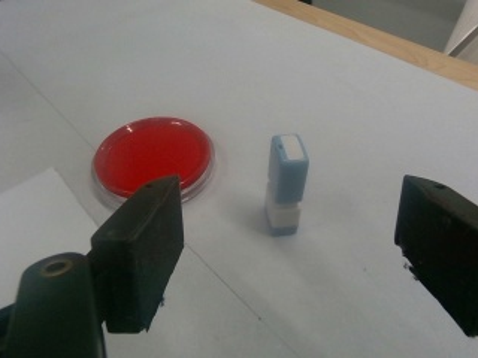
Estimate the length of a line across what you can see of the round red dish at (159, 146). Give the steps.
True size ≈ 7.7 cm
Edge pixels: (94, 156), (211, 159)
Size in pixels = √((211 - 94)² + (159 - 156)²) = 117 px
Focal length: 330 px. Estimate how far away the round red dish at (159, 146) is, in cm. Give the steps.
Distance from the camera = focal length × true size / size in pixels = 330 × 7.7 / 117 = 21.7 cm
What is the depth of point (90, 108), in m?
0.273
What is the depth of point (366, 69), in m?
0.329
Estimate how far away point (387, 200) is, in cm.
21.4
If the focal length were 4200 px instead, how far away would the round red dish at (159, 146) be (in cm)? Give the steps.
Distance from the camera = focal length × true size / size in pixels = 4200 × 7.7 / 117 = 276.4 cm
